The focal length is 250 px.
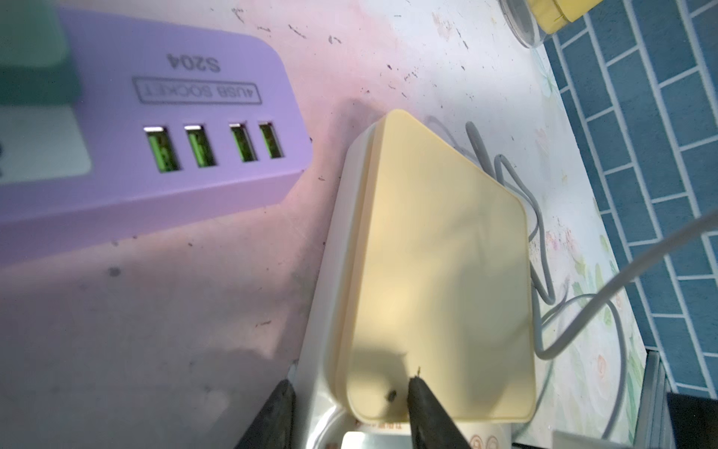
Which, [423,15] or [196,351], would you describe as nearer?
[196,351]

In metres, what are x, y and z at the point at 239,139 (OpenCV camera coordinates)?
(-0.037, -0.031, 0.084)

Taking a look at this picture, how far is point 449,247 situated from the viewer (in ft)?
0.415

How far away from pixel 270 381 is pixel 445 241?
97 millimetres

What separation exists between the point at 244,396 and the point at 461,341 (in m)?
0.095

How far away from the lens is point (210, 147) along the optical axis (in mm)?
77

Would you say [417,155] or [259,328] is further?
[417,155]

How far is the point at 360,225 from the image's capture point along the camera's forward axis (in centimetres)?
10.3

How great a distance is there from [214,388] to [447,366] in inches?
3.62

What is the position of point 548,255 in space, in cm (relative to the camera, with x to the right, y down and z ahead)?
(20.8, 1.5, 26.5)

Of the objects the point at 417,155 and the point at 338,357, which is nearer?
the point at 338,357

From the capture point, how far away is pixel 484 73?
0.251m

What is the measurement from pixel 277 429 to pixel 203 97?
95 millimetres

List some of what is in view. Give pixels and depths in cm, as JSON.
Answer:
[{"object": "electronic scale", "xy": [439, 253], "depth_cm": 12.1}, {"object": "purple USB socket", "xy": [175, 88], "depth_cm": 7.4}]

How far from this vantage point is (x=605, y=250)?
395mm

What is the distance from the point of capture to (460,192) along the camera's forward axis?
141 mm

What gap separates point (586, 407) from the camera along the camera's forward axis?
0.849 feet

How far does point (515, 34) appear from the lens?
322 mm
